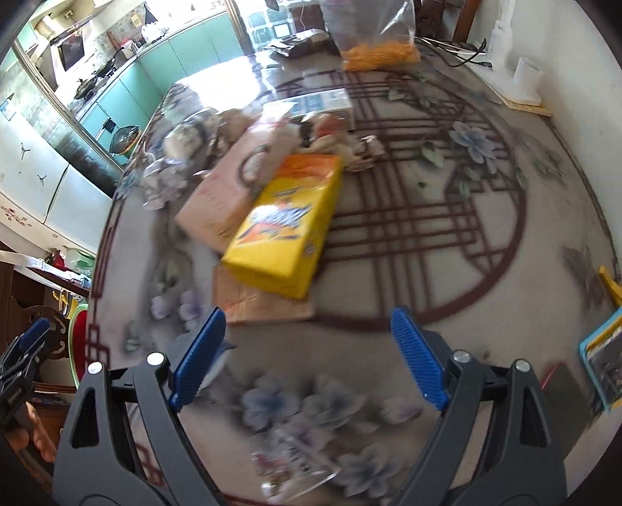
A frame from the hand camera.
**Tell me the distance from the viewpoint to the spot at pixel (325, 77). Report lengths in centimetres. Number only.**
34.9

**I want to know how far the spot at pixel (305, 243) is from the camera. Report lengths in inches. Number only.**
6.4

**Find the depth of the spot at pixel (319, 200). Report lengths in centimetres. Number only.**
18.4

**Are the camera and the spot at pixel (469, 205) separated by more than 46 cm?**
Nope.

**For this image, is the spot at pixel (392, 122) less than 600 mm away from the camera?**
Yep.

